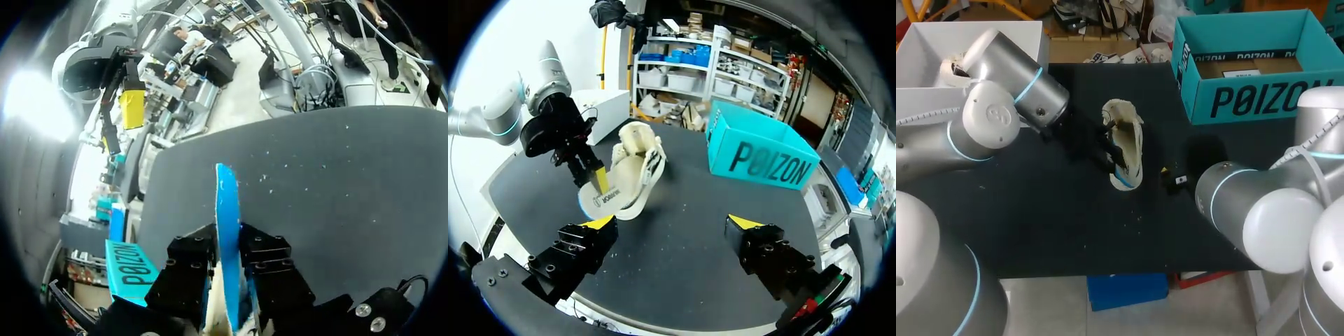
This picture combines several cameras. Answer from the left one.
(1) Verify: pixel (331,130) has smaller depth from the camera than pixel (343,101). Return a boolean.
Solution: true
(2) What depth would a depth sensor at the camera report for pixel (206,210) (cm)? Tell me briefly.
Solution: 27.4 cm from the camera.
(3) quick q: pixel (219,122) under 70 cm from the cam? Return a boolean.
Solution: false
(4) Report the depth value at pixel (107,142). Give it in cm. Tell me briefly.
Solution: Approximately 16.0 cm.
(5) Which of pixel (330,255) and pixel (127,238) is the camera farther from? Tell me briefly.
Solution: Pixel (127,238) is the more distant one.
